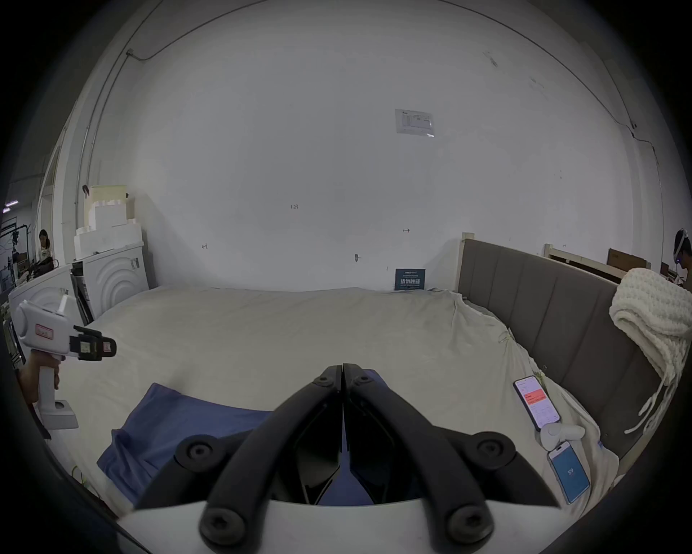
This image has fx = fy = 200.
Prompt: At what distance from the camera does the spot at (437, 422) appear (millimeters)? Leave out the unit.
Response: 325

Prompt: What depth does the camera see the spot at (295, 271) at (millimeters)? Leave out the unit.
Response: 1143

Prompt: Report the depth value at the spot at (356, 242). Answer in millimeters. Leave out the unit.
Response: 1094

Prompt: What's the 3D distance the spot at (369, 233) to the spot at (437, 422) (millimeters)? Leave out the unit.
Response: 924

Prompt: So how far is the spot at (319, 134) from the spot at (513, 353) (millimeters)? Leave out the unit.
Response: 1288

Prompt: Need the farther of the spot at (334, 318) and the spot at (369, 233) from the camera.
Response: spot at (369, 233)

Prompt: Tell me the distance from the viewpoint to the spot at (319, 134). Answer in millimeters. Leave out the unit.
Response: 936

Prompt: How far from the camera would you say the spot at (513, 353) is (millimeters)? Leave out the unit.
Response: 454

